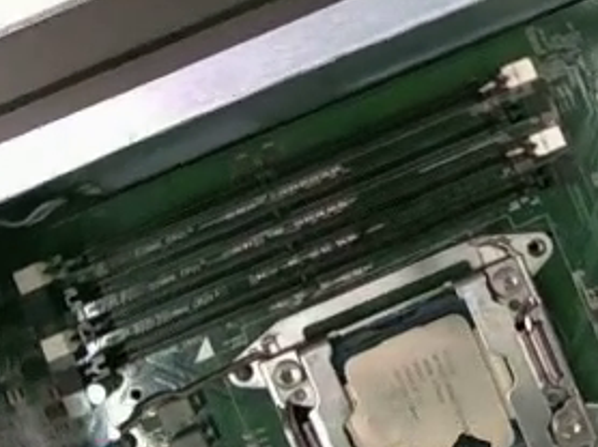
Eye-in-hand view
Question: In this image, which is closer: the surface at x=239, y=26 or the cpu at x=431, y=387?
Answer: Should be the surface at x=239, y=26.

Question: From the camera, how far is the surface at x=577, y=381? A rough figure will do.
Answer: The depth is 25 centimetres.

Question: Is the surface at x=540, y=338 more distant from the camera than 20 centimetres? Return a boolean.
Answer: true

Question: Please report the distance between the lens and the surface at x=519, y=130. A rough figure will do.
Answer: 25 centimetres, roughly.

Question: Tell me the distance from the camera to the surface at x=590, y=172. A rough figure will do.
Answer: It's about 25 centimetres away.

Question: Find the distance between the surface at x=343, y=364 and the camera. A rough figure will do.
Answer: Estimated at 25 centimetres.

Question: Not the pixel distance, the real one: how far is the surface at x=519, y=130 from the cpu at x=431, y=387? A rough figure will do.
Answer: I'd say 8 centimetres.

